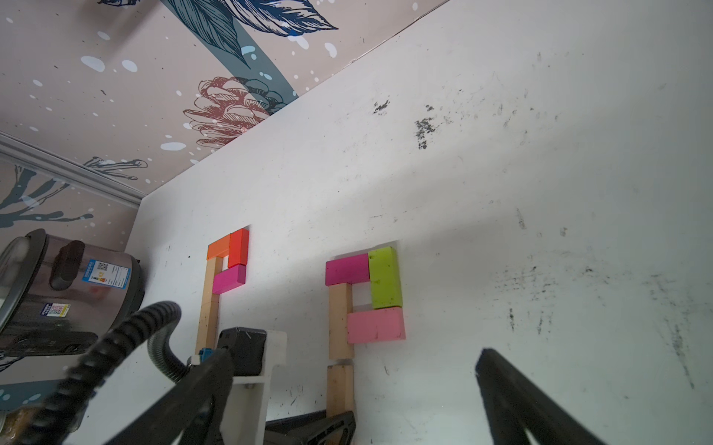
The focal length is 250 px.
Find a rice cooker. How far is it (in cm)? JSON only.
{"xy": [70, 284], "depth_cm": 43.9}
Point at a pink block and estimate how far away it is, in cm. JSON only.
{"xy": [377, 325], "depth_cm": 25.9}
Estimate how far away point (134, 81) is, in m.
0.513
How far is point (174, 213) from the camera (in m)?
0.615
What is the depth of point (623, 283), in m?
0.193
